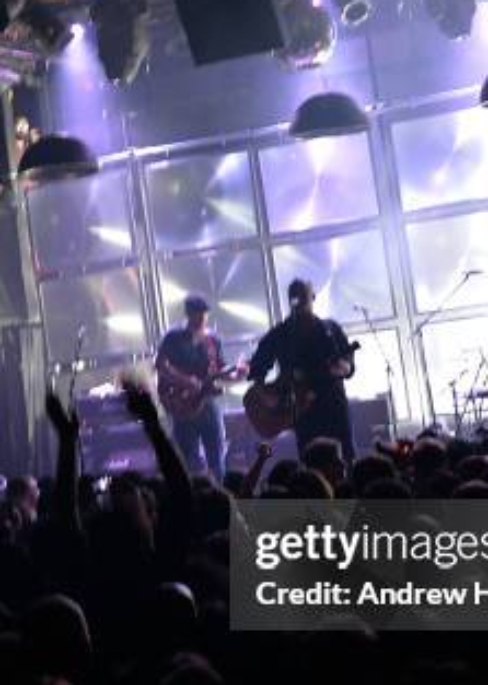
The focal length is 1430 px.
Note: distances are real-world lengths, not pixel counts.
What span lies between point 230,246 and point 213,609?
36.0 feet

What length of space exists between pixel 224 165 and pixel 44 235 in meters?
2.01

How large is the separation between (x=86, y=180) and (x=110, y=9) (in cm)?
449

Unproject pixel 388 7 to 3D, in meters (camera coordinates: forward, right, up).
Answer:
(13.74, 1.39, 3.23)

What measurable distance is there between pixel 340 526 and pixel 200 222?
409 inches

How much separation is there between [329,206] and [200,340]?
10.0ft

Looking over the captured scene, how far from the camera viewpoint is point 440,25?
12.3 m

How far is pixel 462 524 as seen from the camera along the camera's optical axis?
4360mm

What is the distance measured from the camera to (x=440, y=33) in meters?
13.7

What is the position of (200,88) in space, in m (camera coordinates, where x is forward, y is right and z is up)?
(14.57, -0.44, 2.58)

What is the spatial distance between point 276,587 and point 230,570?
0.66 ft

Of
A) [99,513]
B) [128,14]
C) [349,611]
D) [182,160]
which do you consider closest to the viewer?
[349,611]

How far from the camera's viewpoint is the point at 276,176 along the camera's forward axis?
1438cm

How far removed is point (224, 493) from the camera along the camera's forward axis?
532cm

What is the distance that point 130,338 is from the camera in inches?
572

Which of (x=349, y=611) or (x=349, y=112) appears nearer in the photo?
(x=349, y=611)

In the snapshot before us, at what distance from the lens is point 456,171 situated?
1393 centimetres

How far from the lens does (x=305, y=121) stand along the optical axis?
1146cm

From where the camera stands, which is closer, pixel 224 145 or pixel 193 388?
pixel 193 388

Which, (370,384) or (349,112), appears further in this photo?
(370,384)

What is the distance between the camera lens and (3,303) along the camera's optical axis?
13648 millimetres

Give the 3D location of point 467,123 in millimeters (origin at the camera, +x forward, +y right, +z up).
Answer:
(13876, 2179, 2136)

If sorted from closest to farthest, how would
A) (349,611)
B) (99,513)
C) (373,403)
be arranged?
(349,611) → (99,513) → (373,403)
